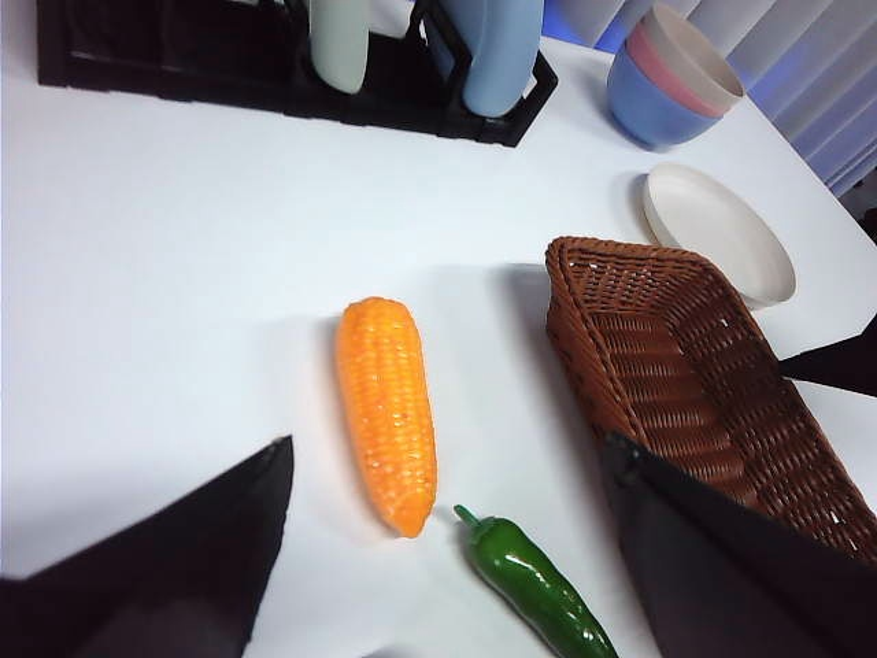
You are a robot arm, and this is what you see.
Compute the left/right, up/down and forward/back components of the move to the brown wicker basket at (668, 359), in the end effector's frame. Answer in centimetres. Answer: 17.4 centimetres to the right, 12.4 centimetres down, 34.2 centimetres forward
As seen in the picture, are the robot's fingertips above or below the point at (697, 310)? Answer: below
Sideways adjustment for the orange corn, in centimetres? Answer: 3.6 centimetres to the left
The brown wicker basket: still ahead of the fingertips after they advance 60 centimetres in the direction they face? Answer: no
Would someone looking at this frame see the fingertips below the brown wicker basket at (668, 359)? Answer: yes
